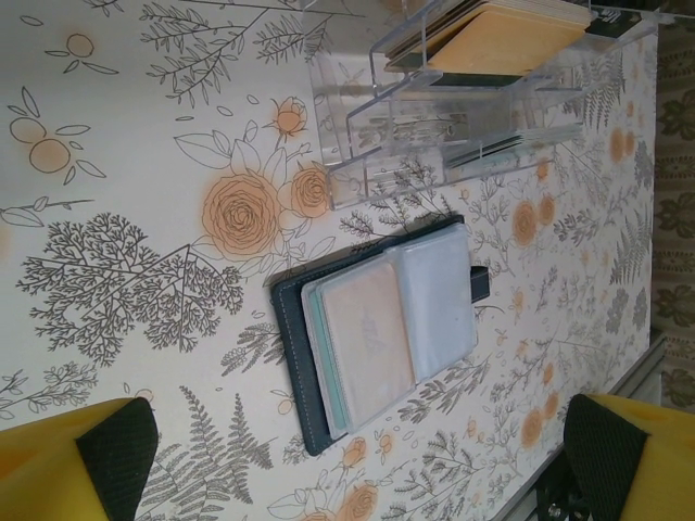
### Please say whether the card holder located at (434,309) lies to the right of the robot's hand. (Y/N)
Y

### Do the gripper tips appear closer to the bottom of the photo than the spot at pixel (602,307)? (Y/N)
Y

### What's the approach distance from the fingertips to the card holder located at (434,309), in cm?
16.6

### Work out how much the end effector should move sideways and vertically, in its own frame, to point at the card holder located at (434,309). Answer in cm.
right by 5.2, down by 7.8

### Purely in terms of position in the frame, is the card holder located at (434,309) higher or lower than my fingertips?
higher

